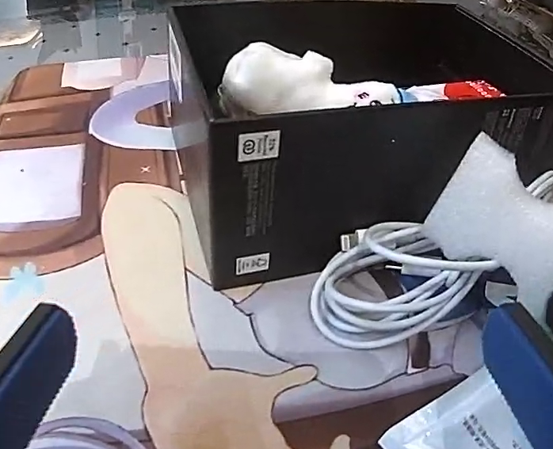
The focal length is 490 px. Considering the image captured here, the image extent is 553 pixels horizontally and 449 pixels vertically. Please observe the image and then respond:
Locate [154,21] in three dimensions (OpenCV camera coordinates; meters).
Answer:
(-0.119, -0.193, 0.430)

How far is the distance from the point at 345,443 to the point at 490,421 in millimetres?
47

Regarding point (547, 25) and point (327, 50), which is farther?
point (547, 25)

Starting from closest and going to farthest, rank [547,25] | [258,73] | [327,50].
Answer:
1. [258,73]
2. [327,50]
3. [547,25]

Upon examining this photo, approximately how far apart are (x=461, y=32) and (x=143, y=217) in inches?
8.29

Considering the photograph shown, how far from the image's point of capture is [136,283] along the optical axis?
18.7 centimetres

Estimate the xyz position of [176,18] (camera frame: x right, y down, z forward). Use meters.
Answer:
(-0.046, -0.092, 0.203)

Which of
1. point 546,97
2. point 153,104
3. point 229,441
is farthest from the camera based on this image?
point 153,104

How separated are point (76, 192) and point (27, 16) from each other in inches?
13.35

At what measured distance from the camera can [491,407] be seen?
141 millimetres

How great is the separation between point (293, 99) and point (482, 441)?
0.16 m

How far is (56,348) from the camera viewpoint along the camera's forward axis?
0.330 feet

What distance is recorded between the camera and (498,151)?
0.15 metres

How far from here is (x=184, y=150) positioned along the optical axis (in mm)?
216

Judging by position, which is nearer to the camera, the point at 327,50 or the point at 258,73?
the point at 258,73

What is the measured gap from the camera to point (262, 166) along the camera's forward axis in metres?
0.15

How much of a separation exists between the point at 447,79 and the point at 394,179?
0.14 meters

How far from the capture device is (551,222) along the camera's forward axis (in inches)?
5.58

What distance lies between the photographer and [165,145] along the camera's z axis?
10.21 inches

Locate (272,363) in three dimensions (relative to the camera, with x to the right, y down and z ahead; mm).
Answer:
(-2, 49, 166)

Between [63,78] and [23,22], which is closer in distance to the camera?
[63,78]

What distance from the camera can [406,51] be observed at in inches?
10.80

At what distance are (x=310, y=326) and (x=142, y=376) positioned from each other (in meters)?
0.06
